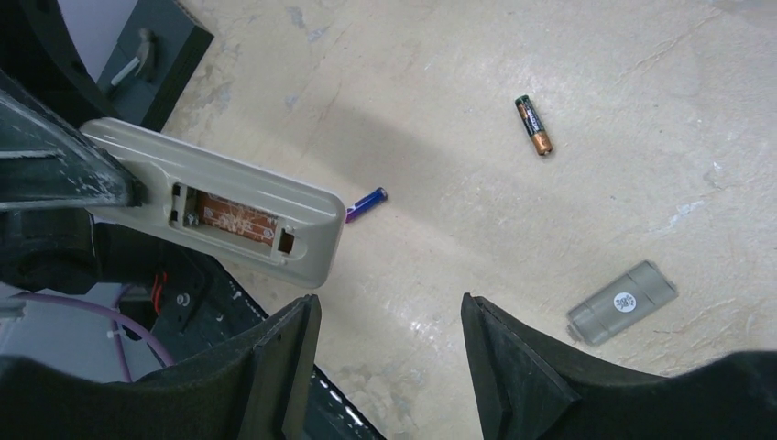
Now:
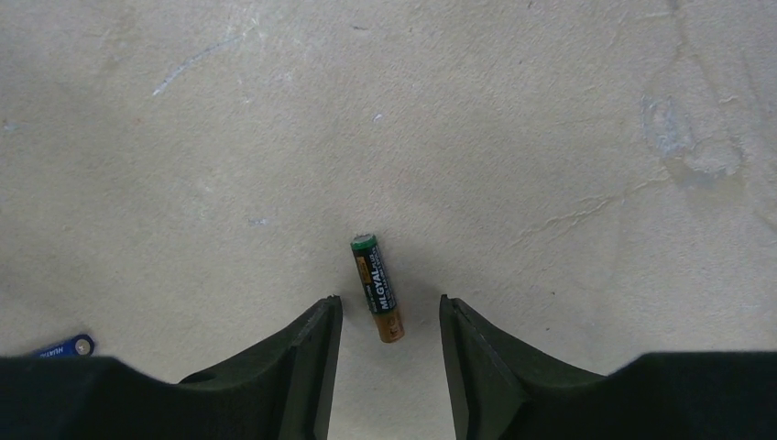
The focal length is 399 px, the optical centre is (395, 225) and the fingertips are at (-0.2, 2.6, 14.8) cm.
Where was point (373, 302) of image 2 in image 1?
[529, 127]
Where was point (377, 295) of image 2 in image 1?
[532, 123]
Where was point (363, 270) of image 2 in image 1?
[522, 112]
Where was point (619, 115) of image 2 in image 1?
out of view
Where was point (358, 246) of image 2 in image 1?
[518, 99]
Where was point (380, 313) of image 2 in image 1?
[534, 133]
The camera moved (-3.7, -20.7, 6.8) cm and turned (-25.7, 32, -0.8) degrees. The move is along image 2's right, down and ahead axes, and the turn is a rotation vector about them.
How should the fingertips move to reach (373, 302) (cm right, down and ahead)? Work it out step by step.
Same point in image 1: (529, 127)
Lens distortion: small
Without the rotation = (529, 127) rotated by (25.7, -32, 0.8) degrees = (303, -100)
Parallax in y = -100 - 302 = -402 px
Pixels from centre = -100 - 225 = -325 px
Depth = (focal length * move down - pixels from centre * move ahead) / parallax = (399 * (-20.7) - (-325) * 6.8) / (-402) = (-8259.3 - (-2210)) / (-402) = -6049.3 / (-402) = 15.0 cm
Right of the camera = (x - centre x) * depth / focal length = (373 - 395) * 15.0 / 399 = -0.8 cm
Down from the camera = (y - centre y) * depth / focal length = (302 - 225) * 15.0 / 399 = 2.9 cm
Offset = (right, down, depth) - fingertips = (-0.8, 2.9, 15.0) - (-0.2, 2.6, 14.8) = (-0.6, 0.3, 0.2) cm
Would the fingertips close on that exact spot? yes
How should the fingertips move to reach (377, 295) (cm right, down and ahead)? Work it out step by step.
Same point in image 1: (532, 123)
Lens distortion: small
Without the rotation = (532, 123) rotated by (25.7, -32, 0.8) degrees = (307, -104)
Parallax in y = -104 - 295 = -399 px
Pixels from centre = -104 - 225 = -329 px
Depth = (focal length * move down - pixels from centre * move ahead) / parallax = (399 * (-20.7) - (-329) * 6.8) / (-399) = (-8259.3 - (-2237.2)) / (-399) = -6022.1 / (-399) = 15.1 cm
Right of the camera = (x - centre x) * depth / focal length = (377 - 395) * 15.1 / 399 = -0.7 cm
Down from the camera = (y - centre y) * depth / focal length = (295 - 225) * 15.1 / 399 = 2.6 cm
Offset = (right, down, depth) - fingertips = (-0.7, 2.6, 15.1) - (-0.2, 2.6, 14.8) = (-0.5, 0.0, 0.3) cm
Would the fingertips close on that exact spot? yes
